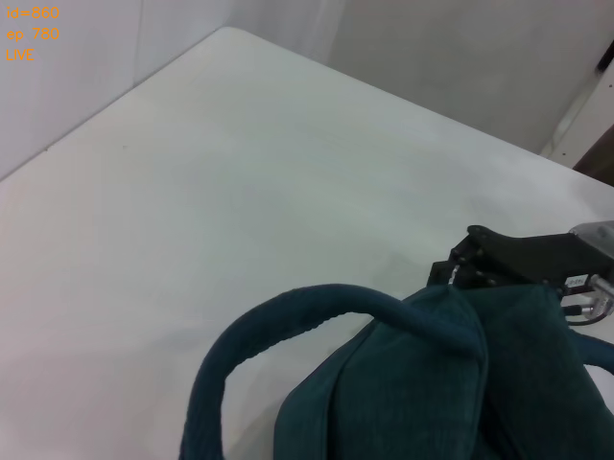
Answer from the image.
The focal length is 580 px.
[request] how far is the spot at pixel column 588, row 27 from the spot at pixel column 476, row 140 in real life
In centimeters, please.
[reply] 91.6 cm.
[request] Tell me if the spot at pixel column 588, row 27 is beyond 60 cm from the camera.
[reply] Yes.
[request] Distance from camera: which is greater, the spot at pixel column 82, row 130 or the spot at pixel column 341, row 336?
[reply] The spot at pixel column 82, row 130.
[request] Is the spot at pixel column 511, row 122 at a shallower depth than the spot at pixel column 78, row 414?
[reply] No.
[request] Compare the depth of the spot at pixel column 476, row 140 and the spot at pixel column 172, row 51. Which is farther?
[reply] The spot at pixel column 476, row 140.
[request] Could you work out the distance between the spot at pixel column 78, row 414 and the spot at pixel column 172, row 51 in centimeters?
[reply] 43.6 cm.
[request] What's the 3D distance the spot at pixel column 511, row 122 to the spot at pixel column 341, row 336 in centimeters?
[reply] 137.2 cm.
